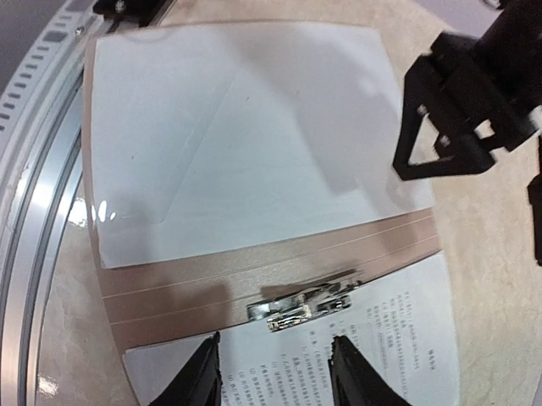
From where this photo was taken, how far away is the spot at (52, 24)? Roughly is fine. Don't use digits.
Twenty centimetres

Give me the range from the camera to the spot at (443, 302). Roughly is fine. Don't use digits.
Twenty-four centimetres

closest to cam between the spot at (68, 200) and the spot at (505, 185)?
The spot at (68, 200)

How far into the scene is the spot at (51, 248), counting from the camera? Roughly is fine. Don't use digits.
Eighteen centimetres

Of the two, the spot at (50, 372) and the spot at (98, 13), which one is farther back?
The spot at (98, 13)

